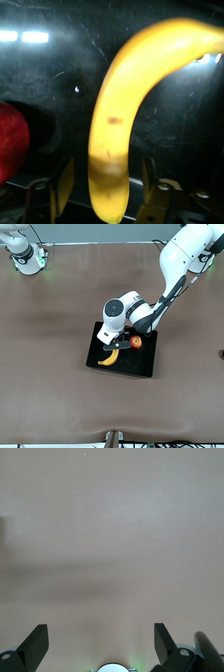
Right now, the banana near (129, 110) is 6 centimeters from the gripper tips.
